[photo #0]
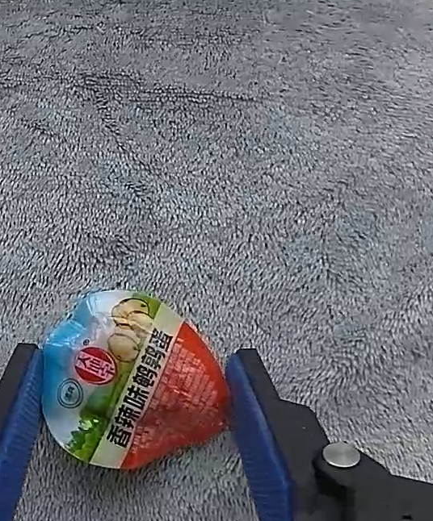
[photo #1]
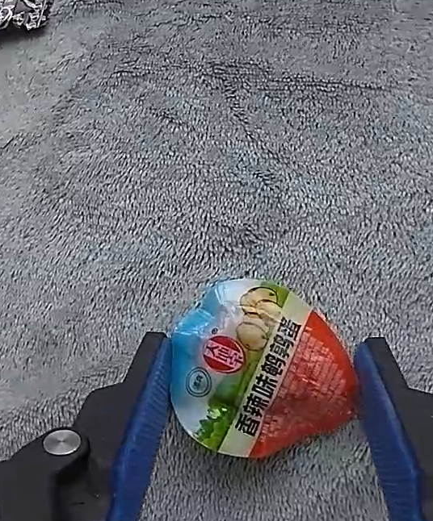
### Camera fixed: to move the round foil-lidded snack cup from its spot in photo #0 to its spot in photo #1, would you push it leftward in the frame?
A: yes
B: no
B: no

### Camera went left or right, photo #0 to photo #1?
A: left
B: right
A: left

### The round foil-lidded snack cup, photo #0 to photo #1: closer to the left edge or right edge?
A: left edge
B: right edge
B: right edge

